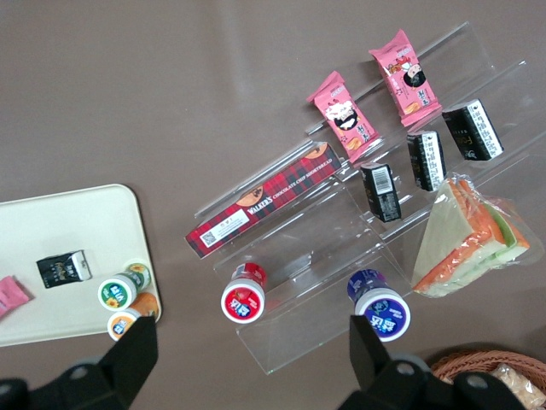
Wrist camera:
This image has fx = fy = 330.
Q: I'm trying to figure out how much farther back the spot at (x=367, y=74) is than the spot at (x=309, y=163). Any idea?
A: Around 8.6 centimetres.
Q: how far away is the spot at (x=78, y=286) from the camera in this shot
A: Around 60.0 centimetres.
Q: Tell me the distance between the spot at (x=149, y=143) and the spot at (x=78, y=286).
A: Around 29.9 centimetres.
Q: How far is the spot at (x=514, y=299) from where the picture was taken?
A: Around 57.8 centimetres.
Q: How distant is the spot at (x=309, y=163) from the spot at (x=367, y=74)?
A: Around 20.4 centimetres.
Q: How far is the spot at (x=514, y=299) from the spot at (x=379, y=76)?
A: Around 45.7 centimetres.
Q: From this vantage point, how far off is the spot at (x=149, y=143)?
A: Around 55.6 centimetres.
